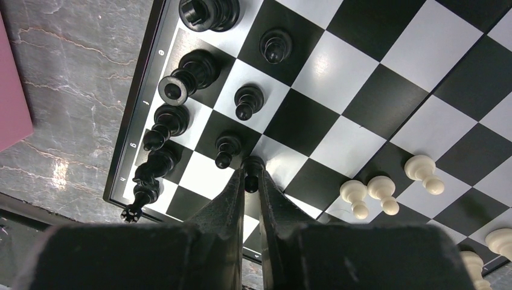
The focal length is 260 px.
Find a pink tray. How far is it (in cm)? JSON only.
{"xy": [16, 129], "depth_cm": 16.7}
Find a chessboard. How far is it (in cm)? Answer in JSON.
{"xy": [386, 90], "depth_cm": 13.2}
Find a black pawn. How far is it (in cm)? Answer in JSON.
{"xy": [249, 99], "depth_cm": 13.2}
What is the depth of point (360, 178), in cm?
16.0
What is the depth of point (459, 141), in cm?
14.2
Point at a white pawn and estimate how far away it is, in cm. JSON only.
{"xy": [420, 165], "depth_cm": 14.4}
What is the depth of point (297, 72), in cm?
13.2
